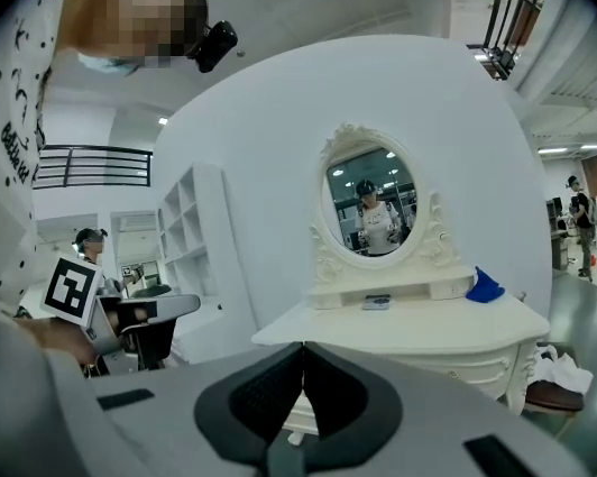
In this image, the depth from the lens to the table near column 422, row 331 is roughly 383 mm.
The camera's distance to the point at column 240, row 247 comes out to 1258 mm.
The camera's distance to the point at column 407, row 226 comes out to 684 mm.
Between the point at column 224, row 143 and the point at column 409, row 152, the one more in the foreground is the point at column 409, row 152.
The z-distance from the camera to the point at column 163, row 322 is 154 mm.
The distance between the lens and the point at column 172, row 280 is 1536 mm.
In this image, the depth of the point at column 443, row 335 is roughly 328 mm.
